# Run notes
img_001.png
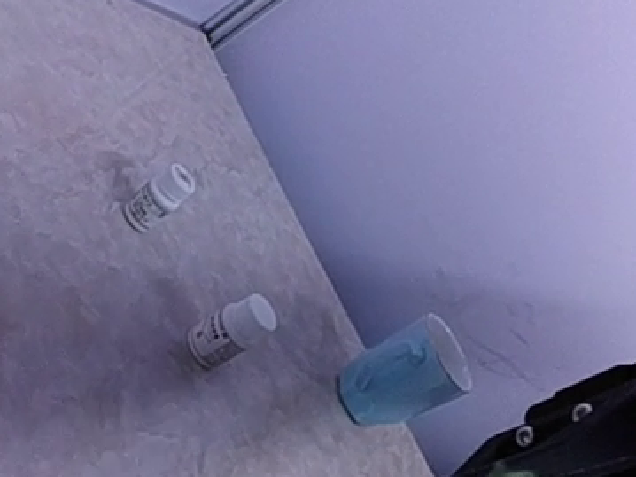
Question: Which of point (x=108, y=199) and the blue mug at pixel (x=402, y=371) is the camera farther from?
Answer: The blue mug at pixel (x=402, y=371)

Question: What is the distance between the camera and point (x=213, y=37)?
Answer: 841mm

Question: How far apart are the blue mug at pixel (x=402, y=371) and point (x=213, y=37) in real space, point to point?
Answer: 543mm

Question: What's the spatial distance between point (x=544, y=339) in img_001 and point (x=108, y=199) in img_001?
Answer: 515mm

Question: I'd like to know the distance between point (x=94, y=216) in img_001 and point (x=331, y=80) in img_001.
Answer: 458mm

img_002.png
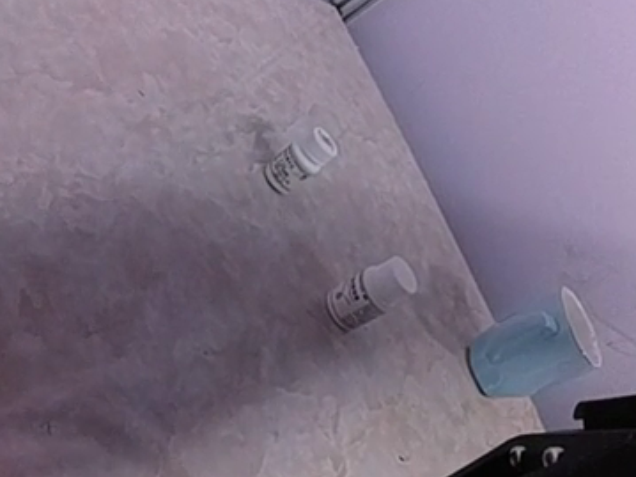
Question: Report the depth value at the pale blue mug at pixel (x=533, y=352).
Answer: 525mm

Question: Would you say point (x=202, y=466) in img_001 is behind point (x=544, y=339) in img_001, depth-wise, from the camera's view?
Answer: No

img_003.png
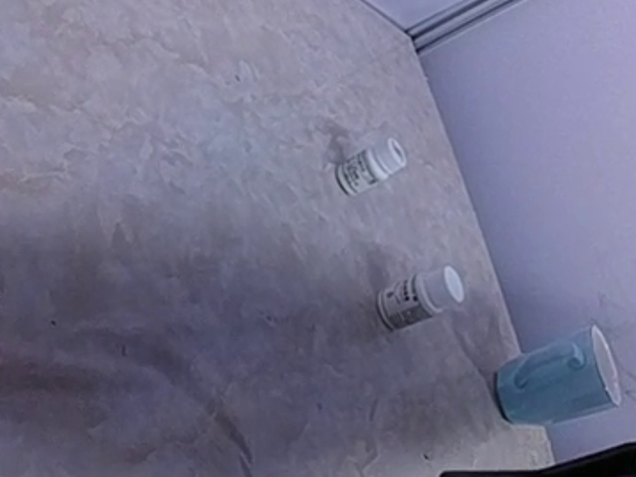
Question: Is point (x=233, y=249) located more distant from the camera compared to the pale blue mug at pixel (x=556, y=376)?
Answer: No

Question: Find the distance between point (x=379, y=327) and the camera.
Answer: 460mm

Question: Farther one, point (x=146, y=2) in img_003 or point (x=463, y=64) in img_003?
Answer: Point (x=463, y=64) in img_003

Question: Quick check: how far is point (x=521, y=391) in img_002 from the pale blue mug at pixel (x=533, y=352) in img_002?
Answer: 55mm

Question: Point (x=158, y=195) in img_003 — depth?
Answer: 328mm

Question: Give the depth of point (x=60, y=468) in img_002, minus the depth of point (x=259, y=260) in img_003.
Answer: -143mm

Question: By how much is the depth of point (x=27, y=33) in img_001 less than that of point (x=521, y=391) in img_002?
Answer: 112mm

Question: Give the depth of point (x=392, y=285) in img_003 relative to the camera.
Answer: 473mm

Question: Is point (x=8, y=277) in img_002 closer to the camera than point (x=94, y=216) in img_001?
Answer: Yes

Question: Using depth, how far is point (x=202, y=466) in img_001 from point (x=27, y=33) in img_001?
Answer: 353mm

